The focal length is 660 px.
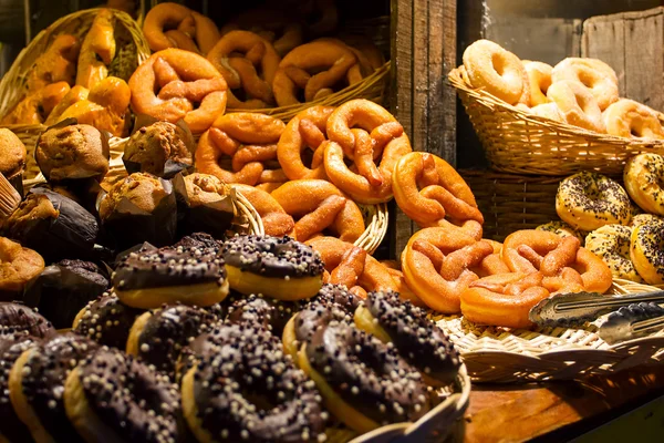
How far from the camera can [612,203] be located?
3.03 metres

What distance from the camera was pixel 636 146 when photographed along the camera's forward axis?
10.2 ft

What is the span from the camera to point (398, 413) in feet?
3.67

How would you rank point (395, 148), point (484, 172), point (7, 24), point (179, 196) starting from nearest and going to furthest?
1. point (179, 196)
2. point (395, 148)
3. point (484, 172)
4. point (7, 24)

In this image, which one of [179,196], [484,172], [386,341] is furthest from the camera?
[484,172]

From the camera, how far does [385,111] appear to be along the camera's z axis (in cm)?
296

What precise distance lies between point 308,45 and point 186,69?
2.13 feet

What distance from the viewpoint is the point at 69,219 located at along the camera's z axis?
171 centimetres

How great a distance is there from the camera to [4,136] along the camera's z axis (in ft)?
6.56

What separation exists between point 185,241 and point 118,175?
2.21 ft

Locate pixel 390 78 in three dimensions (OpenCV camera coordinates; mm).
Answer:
(280, -692, 3203)

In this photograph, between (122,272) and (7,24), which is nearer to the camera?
(122,272)

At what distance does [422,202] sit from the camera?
2605 millimetres

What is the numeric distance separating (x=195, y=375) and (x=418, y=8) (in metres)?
2.44

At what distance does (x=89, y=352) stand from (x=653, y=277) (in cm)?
235

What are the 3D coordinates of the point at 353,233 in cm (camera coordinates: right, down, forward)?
(9, 5, 263)

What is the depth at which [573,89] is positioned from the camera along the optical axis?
3.38 meters

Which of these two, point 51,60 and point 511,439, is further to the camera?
point 51,60

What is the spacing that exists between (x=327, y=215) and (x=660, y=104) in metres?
2.69

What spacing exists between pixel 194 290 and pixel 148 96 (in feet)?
6.35

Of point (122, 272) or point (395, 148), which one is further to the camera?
point (395, 148)

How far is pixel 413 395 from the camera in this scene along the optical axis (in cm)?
115

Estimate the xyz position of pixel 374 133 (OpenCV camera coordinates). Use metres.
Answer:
(0.19, -0.38, 2.89)
